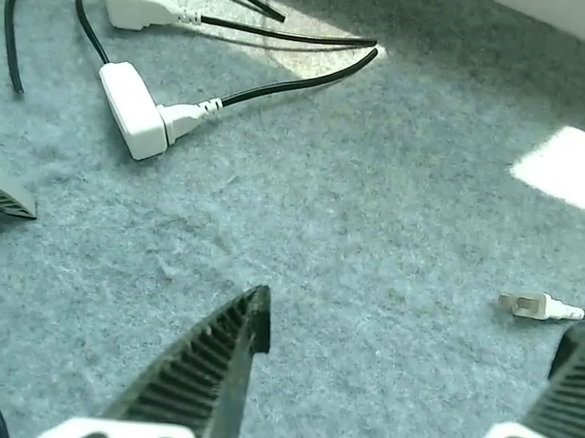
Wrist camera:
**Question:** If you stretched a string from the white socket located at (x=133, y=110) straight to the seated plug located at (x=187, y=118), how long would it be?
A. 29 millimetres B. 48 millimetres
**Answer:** A.

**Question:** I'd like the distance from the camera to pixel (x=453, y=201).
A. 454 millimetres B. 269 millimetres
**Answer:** B.

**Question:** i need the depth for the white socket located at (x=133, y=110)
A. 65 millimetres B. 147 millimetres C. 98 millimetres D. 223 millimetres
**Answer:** D.

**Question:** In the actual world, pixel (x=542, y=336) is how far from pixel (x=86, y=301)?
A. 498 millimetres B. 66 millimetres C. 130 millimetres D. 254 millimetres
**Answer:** D.

